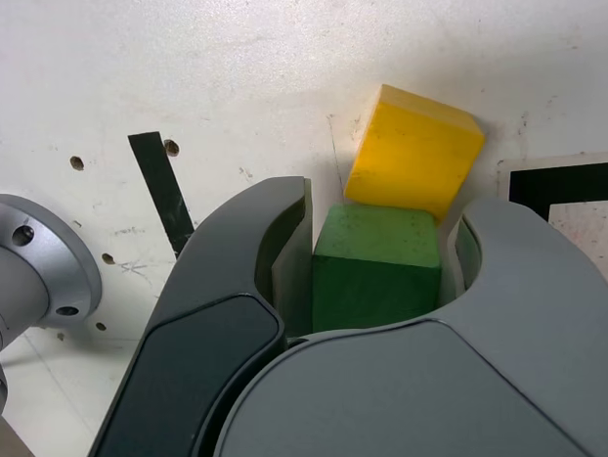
Distance of the surface at (144, 187) from the lens in meters? Answer in JSON. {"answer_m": 0.218}
Of the yellow cube @ (414, 151) and the green cube @ (377, 267), which sits deeper in the scene? Answer in JSON. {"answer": "yellow cube"}
Need the closer of the surface at (239, 18) and the surface at (414, 241) to the camera. Answer in JSON. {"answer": "surface at (414, 241)"}
What is the true 3D distance from the yellow cube @ (414, 151) to the green cube @ (377, 267) in meters? Answer in JSON. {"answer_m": 0.051}
which is deeper the surface at (489, 309) or the surface at (50, 26)
Answer in JSON. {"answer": "surface at (50, 26)"}
How long would a straight line from the surface at (551, 323) to the surface at (50, 26) be in meters? Answer in JSON. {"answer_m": 0.234}
